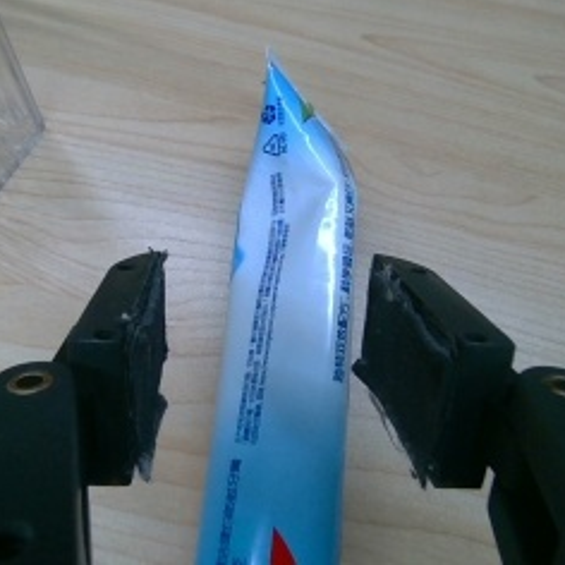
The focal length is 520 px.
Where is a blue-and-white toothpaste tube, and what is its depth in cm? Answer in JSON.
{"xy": [276, 470], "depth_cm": 12.7}
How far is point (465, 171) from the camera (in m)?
0.20
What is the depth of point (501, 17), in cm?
23.4
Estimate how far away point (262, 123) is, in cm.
16.6
